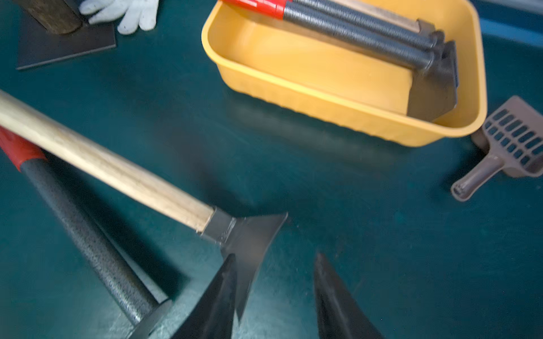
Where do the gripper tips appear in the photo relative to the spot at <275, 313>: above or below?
above
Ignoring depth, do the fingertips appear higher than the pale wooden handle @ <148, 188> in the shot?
no
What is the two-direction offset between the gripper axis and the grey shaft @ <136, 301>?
left by 12.1 cm and down by 9.1 cm
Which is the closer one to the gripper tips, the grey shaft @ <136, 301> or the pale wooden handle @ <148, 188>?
pale wooden handle
